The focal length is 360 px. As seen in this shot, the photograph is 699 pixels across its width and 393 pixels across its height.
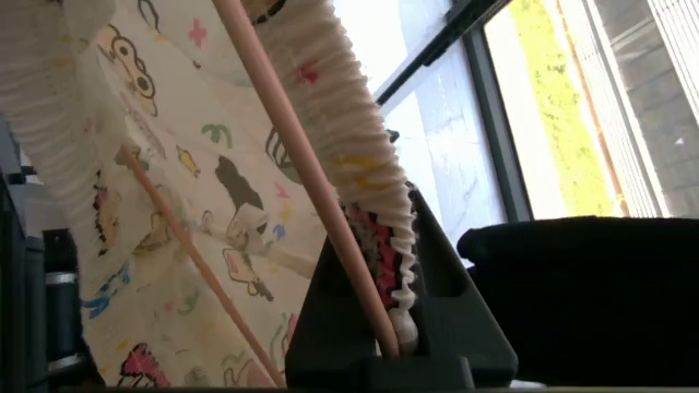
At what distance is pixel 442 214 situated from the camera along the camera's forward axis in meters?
1.06
